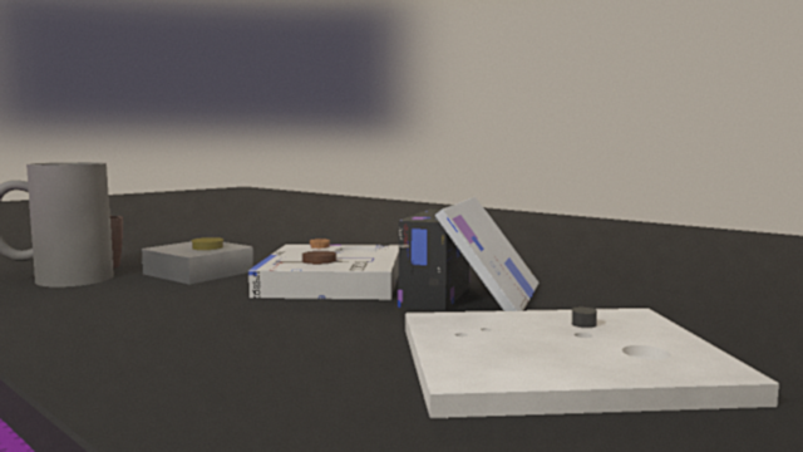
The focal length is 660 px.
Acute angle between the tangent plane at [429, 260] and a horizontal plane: 90 deg
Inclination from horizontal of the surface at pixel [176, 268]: 90 deg
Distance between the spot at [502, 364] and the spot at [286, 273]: 0.258 meters
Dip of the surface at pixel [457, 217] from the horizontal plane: 52 deg
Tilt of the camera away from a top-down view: 82 deg
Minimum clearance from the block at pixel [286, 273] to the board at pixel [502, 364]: 0.093 meters
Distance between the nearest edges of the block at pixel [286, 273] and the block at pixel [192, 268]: 0.029 meters
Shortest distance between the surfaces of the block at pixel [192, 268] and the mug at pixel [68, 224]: 0.028 meters
